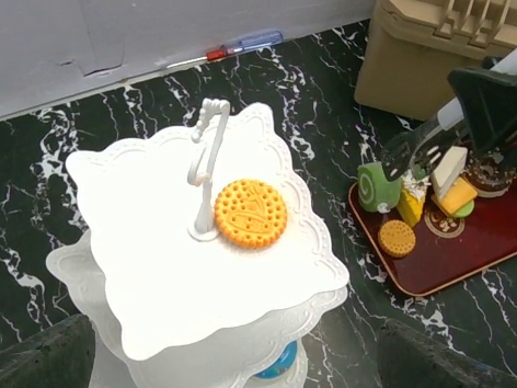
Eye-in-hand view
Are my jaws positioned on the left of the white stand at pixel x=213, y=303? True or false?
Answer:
false
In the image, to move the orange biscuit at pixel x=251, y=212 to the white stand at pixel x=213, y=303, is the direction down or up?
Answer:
down
